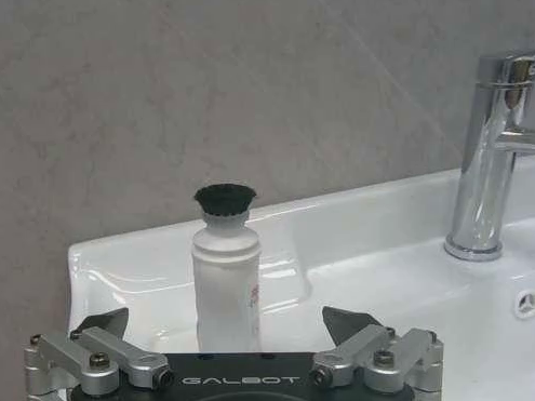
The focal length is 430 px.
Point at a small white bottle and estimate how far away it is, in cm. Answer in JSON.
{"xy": [225, 277], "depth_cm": 23.0}
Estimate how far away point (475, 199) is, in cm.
40.2
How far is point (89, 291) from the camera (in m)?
0.366
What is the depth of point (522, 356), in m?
0.388
